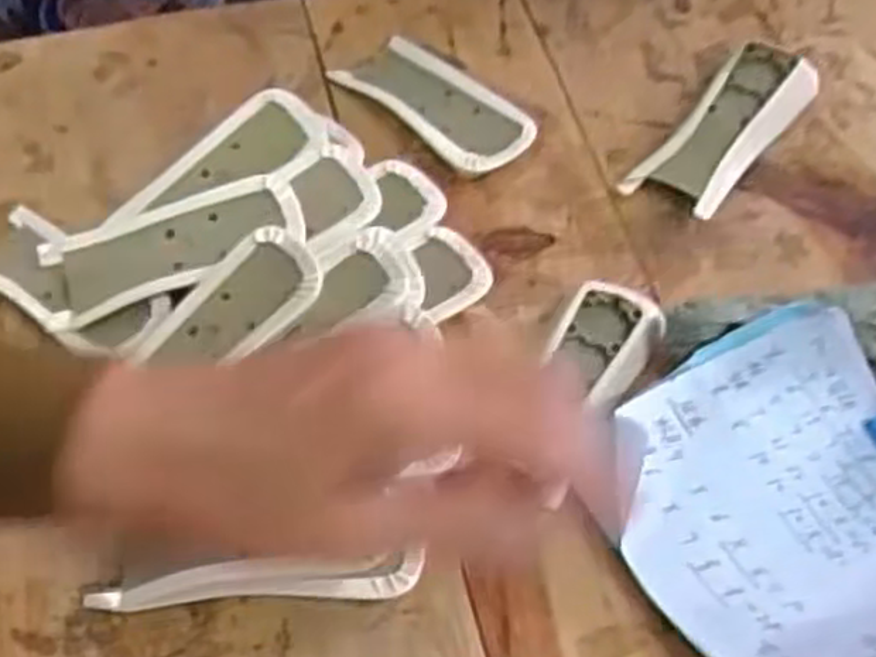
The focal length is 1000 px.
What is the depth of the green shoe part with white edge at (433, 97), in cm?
51.6
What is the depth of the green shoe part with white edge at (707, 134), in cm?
49.5
